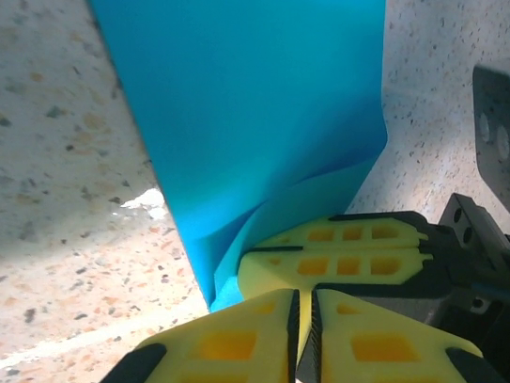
the teal paper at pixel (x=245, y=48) lateral position vs fingertips: 1.7 cm to the left
fingers-to-teal paper vertical offset, gripper frame: 5.7 cm up
the teal paper forward distance from tips along the gripper's axis: 3.8 cm
